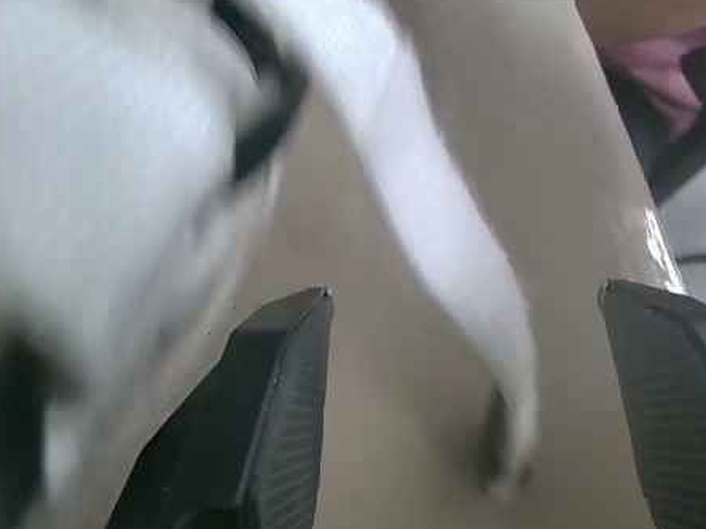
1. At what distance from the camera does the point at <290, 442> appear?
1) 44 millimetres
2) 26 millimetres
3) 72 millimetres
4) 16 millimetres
3
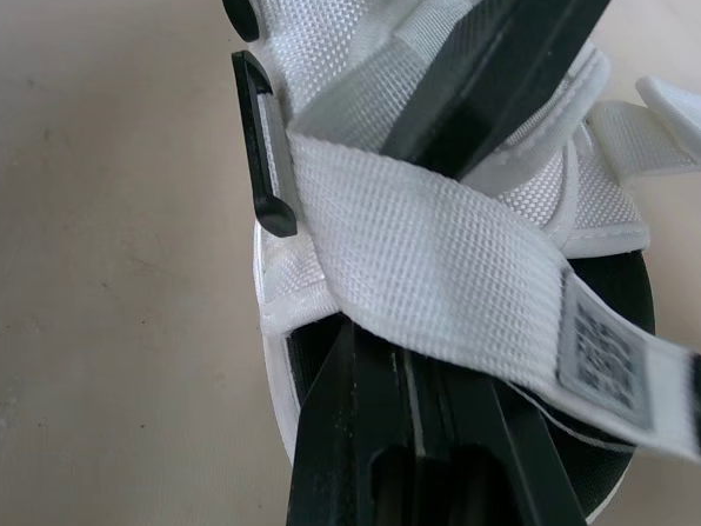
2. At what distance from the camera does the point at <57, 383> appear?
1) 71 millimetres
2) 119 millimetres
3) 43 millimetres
2
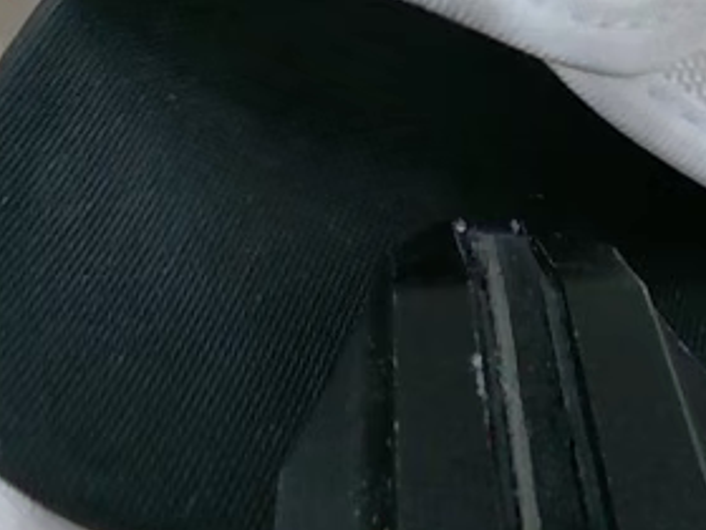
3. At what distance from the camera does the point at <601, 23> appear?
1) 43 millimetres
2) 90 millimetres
2
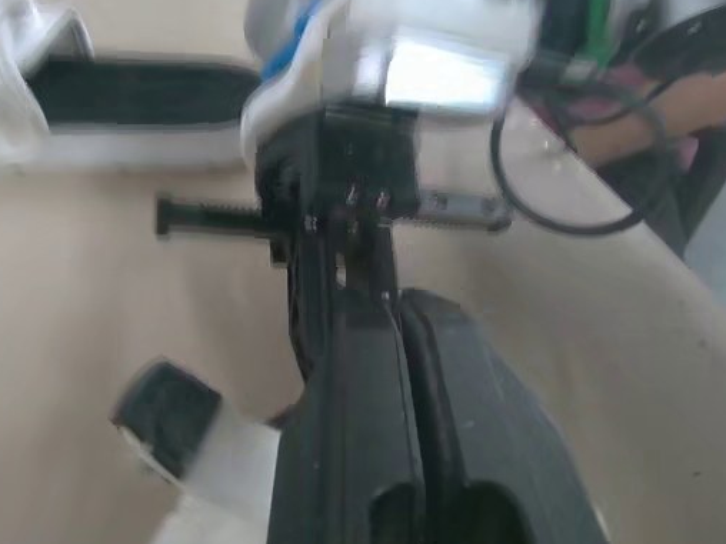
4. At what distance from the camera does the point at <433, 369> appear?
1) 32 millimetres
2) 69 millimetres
2
